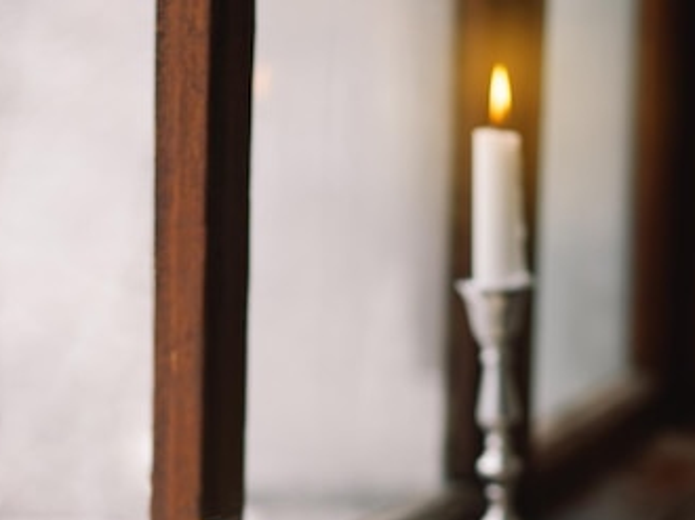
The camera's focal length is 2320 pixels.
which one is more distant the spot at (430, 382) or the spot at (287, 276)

The spot at (430, 382) is the farther one.

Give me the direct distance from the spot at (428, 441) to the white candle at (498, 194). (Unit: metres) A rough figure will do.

Best guess: 0.2 metres.

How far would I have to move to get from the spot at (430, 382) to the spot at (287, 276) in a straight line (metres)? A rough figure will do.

0.2 metres or so.

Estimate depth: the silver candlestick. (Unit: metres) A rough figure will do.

Depth: 1.3 metres.

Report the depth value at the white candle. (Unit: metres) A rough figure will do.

Estimated at 1.3 metres.

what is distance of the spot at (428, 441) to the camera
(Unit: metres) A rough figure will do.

Somewhere near 1.5 metres.

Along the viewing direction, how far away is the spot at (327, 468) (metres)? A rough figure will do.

It's about 1.3 metres away.

